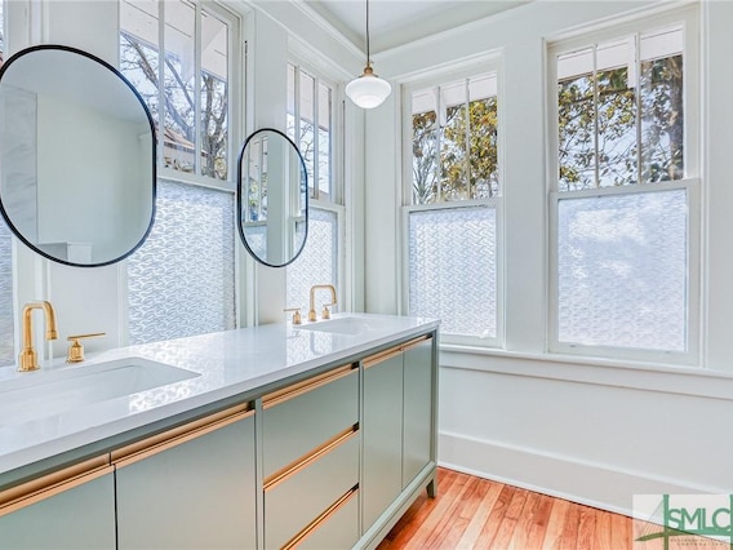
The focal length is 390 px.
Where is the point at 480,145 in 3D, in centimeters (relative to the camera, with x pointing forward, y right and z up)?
(248, 71, 82)

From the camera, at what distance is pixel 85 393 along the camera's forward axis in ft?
3.67

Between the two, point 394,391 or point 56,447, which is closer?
point 56,447

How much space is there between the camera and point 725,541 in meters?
1.85

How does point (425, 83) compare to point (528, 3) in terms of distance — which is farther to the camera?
point (425, 83)

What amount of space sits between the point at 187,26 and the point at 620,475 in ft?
9.83

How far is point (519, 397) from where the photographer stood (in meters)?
2.33

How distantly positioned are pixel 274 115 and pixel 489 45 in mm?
1372

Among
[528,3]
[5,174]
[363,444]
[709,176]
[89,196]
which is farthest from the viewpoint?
[528,3]

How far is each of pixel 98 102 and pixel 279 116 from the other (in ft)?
3.02

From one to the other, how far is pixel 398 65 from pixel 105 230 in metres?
2.17

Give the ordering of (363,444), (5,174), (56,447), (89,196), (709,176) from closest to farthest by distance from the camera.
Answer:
(56,447) → (5,174) → (89,196) → (363,444) → (709,176)

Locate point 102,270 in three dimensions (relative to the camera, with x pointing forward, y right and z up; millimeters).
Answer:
(1330, -926, 16)

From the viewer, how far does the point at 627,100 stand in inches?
83.6

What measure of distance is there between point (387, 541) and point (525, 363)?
47.2 inches

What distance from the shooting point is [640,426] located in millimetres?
2044

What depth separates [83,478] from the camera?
2.40 feet

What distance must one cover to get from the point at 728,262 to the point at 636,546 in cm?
136

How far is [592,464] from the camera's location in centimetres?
213

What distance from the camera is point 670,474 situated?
1.98 metres

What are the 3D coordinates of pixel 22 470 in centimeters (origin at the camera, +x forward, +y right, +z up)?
(66, -60, -34)

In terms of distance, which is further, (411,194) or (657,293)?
(411,194)

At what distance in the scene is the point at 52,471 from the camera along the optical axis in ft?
2.28
